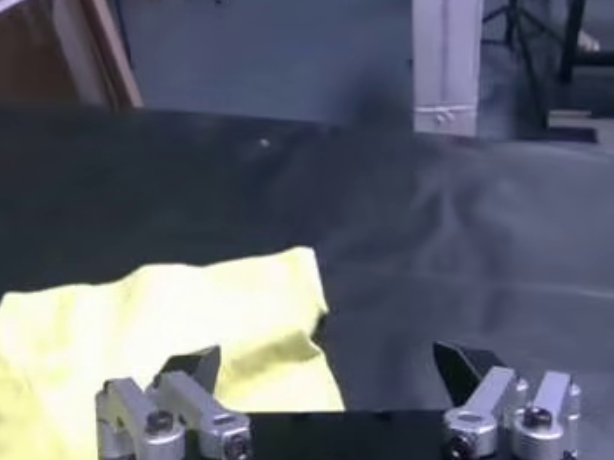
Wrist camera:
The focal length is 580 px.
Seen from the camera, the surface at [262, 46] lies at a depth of 257 cm.
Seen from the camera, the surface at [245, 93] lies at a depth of 225 cm.
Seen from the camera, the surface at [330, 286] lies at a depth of 30 cm.
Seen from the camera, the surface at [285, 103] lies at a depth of 215 cm.
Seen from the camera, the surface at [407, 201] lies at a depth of 34 cm.
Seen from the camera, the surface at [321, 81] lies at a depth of 225 cm.
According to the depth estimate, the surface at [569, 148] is 37 cm from the camera.
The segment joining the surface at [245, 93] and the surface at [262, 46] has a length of 43 cm.
